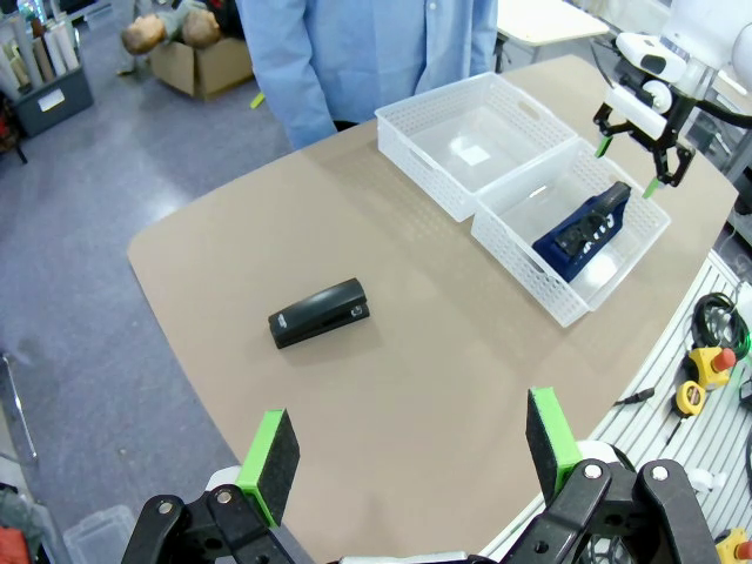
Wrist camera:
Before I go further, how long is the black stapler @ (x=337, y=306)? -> 11.4 cm.
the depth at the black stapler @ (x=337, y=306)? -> 47.9 cm.
